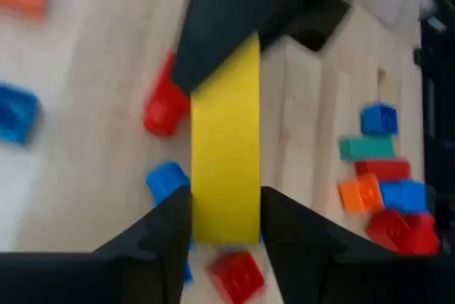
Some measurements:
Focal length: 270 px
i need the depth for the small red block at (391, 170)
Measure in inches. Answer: 12 inches from the camera.
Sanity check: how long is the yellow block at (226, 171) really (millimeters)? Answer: Best guess, 64 millimeters.
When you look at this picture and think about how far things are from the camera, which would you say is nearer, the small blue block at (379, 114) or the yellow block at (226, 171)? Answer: The nearer one is the yellow block.
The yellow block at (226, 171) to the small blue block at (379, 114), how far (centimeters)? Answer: Roughly 28 centimeters in a straight line.
